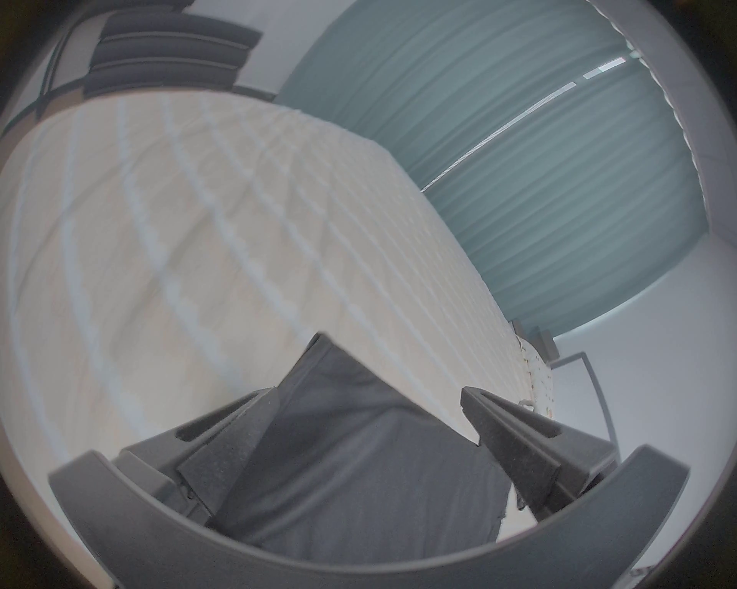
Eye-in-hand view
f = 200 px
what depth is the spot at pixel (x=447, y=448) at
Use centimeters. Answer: 24.9 centimeters
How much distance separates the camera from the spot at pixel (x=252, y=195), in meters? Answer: 0.219 meters
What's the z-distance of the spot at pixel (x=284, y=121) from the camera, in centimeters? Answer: 36.8 centimeters
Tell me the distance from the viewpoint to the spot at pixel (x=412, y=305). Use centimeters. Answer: 36.7 centimeters
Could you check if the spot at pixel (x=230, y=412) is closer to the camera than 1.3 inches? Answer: No
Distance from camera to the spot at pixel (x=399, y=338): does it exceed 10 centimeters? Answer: Yes
